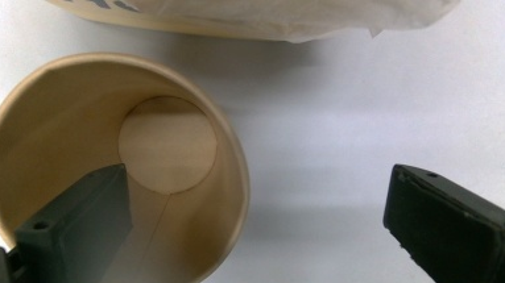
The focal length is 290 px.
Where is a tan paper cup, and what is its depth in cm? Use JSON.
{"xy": [104, 109], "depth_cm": 12.5}
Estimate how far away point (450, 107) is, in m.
0.155
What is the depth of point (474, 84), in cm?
15.3
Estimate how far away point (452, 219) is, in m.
0.069
